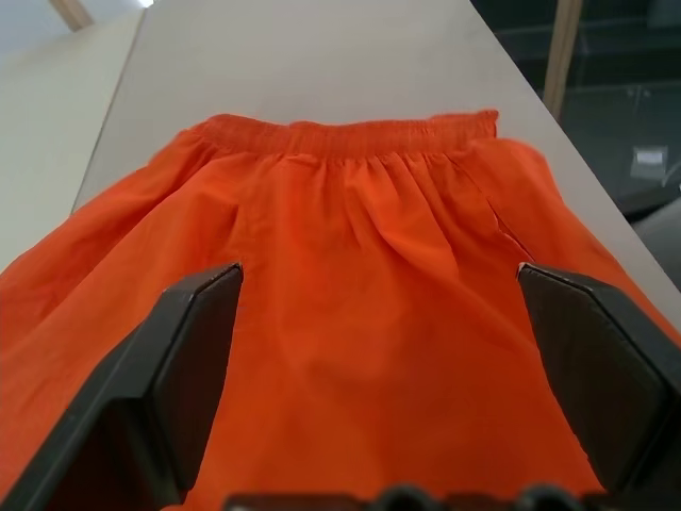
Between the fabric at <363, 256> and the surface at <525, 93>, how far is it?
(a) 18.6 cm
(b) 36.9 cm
(a)
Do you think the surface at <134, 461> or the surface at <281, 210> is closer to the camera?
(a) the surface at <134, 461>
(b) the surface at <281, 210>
(a)
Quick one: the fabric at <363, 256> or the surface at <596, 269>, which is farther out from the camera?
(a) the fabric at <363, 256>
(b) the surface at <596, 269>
(a)
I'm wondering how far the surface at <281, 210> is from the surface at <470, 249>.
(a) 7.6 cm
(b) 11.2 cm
(b)
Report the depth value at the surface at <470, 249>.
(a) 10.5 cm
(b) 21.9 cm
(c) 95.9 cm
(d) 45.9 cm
(b)
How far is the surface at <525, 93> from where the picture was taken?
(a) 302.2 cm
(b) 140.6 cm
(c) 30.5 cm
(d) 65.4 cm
(c)
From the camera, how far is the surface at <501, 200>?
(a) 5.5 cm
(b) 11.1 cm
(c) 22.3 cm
(c)
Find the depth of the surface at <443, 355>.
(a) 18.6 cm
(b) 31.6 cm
(a)
